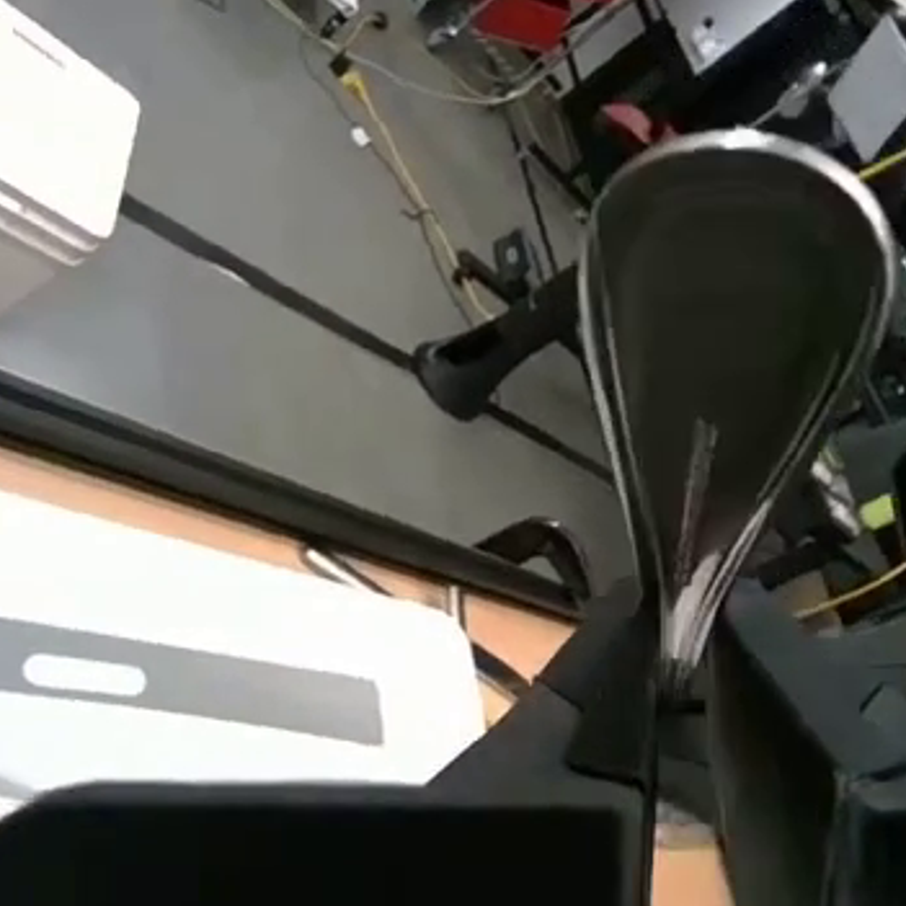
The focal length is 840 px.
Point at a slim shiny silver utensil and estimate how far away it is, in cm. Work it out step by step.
Pixel: (739, 246)
Edge pixels: (582, 324), (810, 455)
Size in pixels = sqrt((810 - 582)**2 + (455 - 324)**2) = 263 px
Physical size ~ 3.0 cm
Distance = focal length * physical size / size in pixels = 840 * 3.0 / 263 = 9.6 cm
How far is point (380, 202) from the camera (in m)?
2.753
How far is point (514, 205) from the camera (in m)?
3.855
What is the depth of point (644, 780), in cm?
6.1
